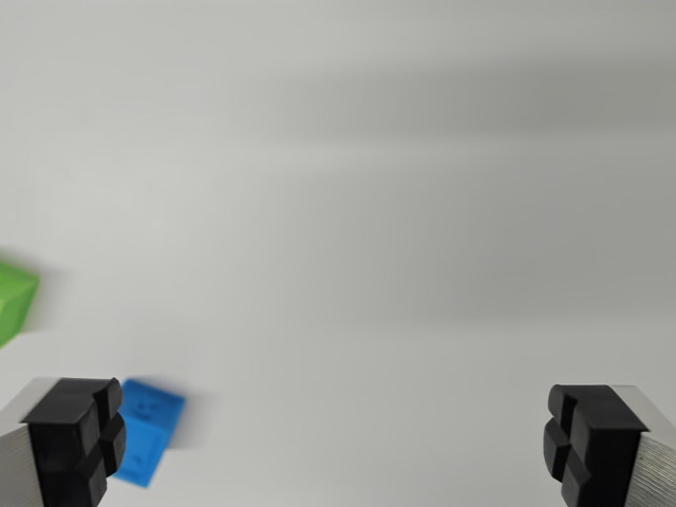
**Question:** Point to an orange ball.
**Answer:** no orange ball visible

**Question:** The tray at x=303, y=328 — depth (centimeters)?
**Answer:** not in frame

